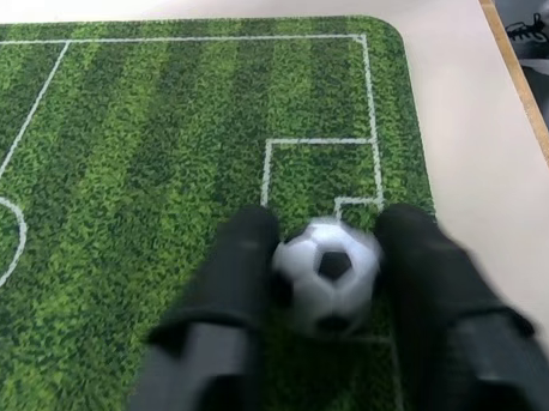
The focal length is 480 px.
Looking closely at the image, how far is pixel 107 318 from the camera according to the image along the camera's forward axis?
109 millimetres

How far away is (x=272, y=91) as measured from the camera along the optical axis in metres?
0.153

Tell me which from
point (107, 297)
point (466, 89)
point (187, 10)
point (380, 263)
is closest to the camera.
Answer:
point (380, 263)

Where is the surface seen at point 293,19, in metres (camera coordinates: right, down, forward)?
(0.007, -0.070, 0.178)

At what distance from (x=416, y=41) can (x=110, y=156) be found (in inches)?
4.41

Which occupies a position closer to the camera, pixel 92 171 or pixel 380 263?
pixel 380 263

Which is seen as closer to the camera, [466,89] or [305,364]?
[305,364]

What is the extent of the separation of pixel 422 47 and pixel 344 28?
0.096 feet

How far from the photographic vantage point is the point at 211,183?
13.2cm

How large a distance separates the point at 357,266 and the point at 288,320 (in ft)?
0.058

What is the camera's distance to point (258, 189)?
0.128m

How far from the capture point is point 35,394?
101mm

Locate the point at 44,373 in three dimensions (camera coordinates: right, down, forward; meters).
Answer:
(-0.049, 0.036, 0.103)

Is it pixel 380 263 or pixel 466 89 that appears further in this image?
pixel 466 89

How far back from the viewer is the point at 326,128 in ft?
0.464

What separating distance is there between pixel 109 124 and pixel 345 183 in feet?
0.253

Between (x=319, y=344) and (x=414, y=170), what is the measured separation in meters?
0.057

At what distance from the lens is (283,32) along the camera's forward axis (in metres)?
0.173

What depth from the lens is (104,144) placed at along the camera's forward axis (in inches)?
5.72

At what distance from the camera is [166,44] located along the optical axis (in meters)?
0.174

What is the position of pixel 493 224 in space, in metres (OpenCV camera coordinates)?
(0.057, 0.005, 0.120)

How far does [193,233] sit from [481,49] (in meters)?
0.120

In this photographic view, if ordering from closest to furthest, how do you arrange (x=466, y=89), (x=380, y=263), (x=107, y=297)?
1. (x=380, y=263)
2. (x=107, y=297)
3. (x=466, y=89)
